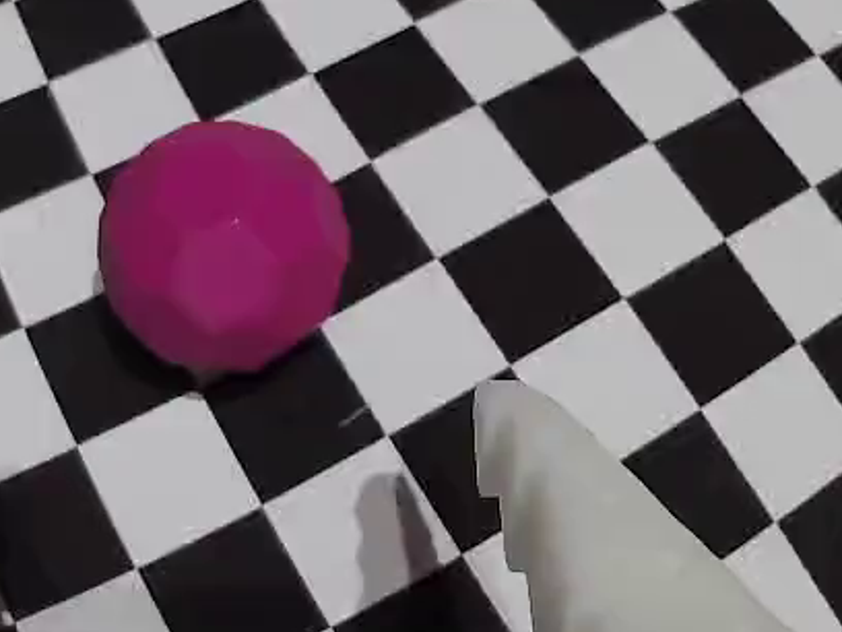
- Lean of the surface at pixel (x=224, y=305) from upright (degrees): 47
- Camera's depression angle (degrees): 66
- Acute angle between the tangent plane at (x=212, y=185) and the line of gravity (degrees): 88
